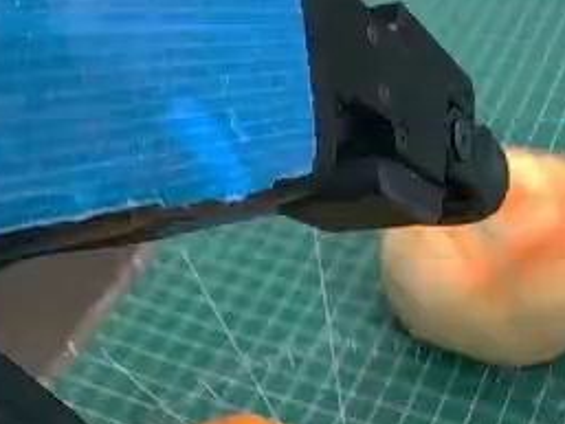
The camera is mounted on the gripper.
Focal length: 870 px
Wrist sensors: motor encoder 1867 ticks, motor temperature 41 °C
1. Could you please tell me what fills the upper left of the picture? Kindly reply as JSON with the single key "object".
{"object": "blue-covered part of the gripper"}
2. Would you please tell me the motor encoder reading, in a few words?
1867 ticks
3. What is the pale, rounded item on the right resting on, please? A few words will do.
On a green gridded surface
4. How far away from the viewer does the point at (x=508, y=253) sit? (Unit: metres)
Roughly 0.262m.
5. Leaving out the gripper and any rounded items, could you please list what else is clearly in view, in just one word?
Mat
